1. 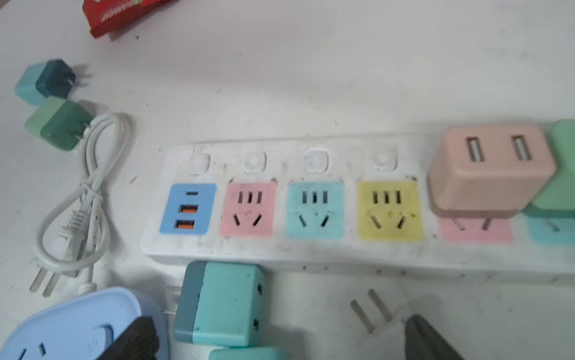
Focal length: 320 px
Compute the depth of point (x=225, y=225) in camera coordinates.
Close to 20.2 centimetres.

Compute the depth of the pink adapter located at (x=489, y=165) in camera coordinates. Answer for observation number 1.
Estimated at 13.7 centimetres.

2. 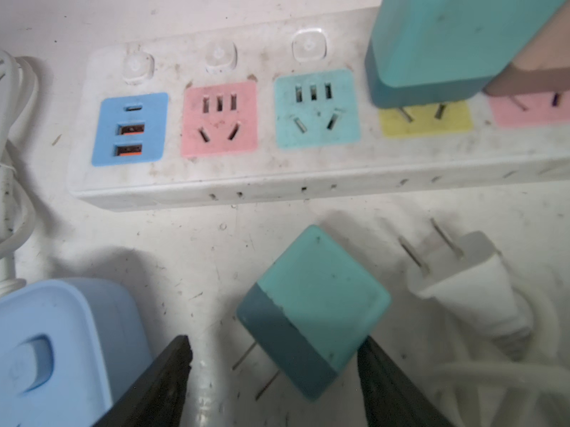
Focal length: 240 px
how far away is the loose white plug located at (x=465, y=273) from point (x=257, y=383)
The distance is about 9.1 centimetres.

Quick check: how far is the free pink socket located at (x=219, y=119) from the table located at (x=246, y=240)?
They're about 5.6 centimetres apart.

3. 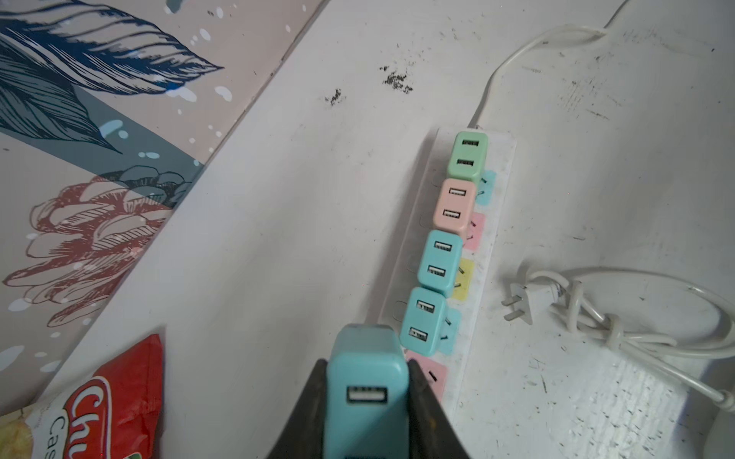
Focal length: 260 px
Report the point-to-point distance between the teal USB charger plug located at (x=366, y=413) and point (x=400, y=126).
They're about 30.8 centimetres apart.

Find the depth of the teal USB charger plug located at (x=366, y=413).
The camera is 7.7 centimetres from the teal USB charger plug located at (x=366, y=413).

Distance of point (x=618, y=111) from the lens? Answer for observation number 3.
Its depth is about 25.7 centimetres.

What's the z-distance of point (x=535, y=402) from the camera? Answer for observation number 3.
20.5 centimetres.

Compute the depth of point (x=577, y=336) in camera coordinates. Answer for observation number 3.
Estimated at 21.0 centimetres.

